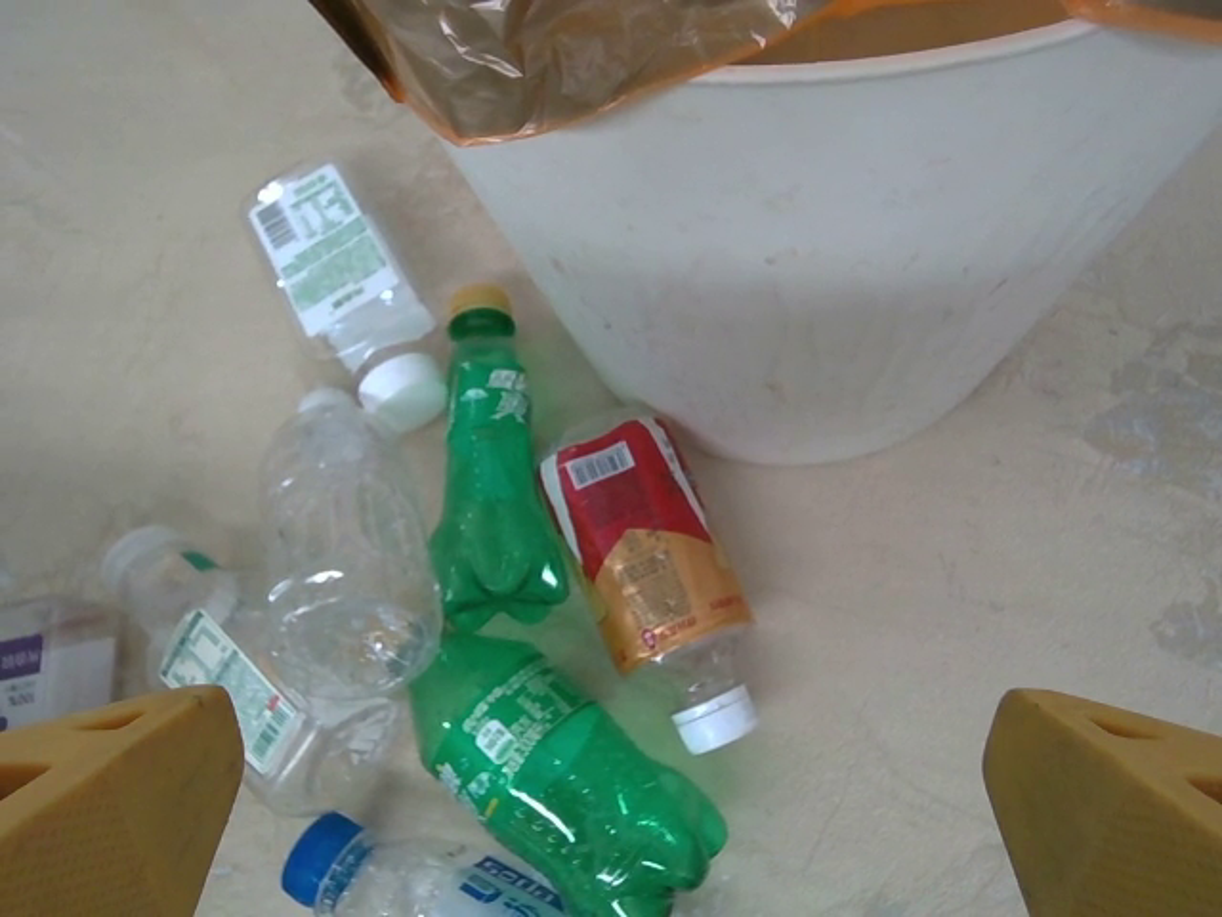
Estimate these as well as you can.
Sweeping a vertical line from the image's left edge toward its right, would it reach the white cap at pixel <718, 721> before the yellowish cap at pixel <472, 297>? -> no
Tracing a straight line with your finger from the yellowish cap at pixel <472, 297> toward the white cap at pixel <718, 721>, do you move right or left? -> right
